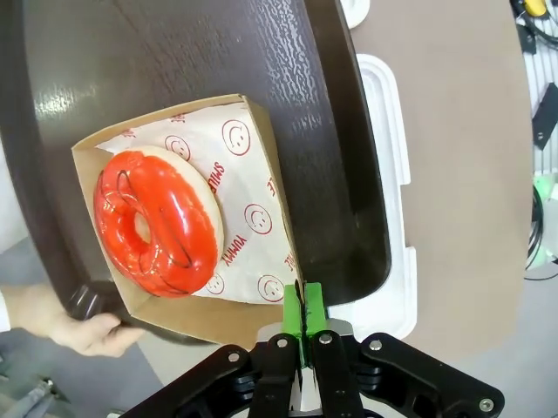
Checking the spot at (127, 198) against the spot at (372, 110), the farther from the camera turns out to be the spot at (372, 110).
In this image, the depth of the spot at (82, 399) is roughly eighty-seven inches.
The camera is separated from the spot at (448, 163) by sixteen inches.
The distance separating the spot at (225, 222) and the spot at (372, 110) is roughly twelve inches.
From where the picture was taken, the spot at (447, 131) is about sixteen inches away.
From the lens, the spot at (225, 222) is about seven inches away.
